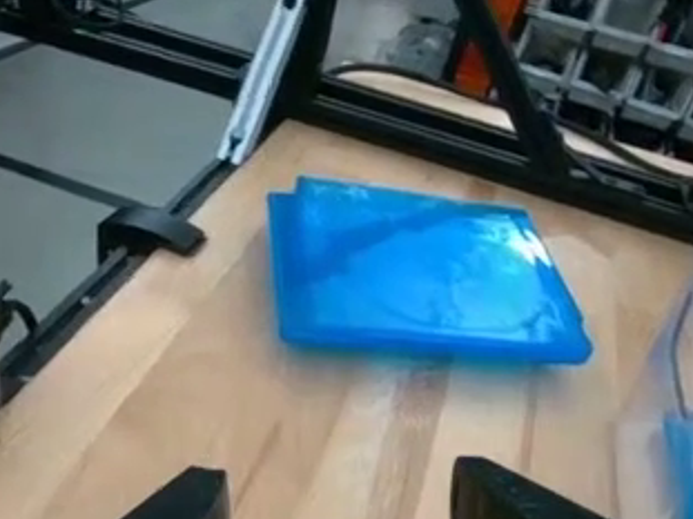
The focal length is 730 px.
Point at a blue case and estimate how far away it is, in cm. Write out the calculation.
Location: (415, 275)
Edge pixels: (273, 258), (564, 286)
Apparent span = √((564 - 273)² + (286 - 258)²) = 292 px
Actual span ≈ 17.8 cm
Distance = focal length × actual span / apparent span = 730 × 17.8 / 292 = 44.5 cm
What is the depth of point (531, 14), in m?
1.907
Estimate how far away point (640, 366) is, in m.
0.425
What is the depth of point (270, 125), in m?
0.594
